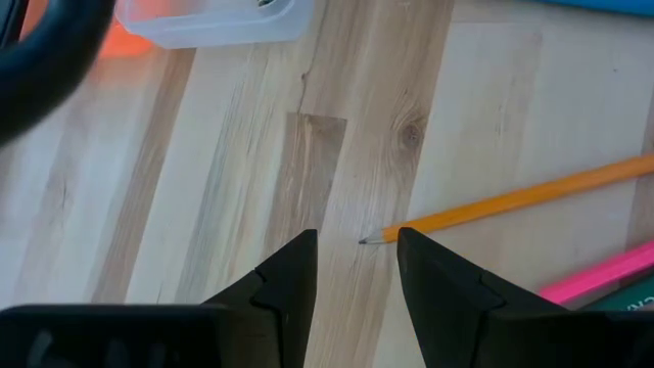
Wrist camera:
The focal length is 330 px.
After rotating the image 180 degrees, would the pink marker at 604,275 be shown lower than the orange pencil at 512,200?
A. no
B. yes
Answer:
A. no
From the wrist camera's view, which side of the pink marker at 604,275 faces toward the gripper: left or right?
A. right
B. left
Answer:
B. left
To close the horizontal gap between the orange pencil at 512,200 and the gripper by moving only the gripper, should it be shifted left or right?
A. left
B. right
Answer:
B. right
